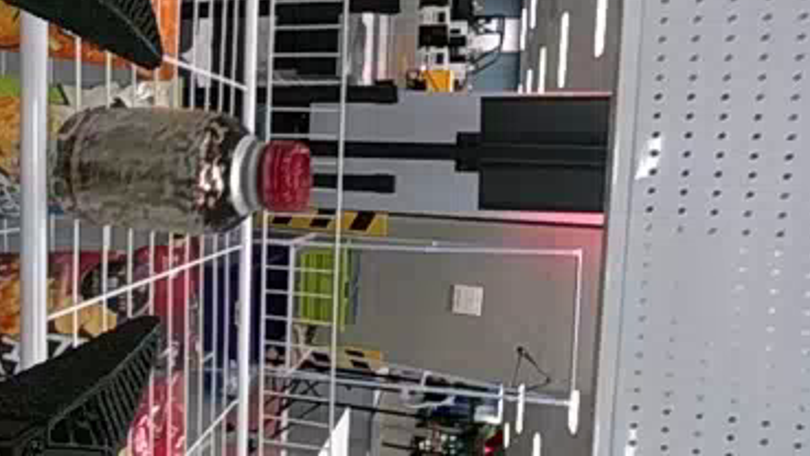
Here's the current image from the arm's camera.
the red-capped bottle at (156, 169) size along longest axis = 13 cm
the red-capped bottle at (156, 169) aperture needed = 6 cm
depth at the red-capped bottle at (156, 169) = 22 cm
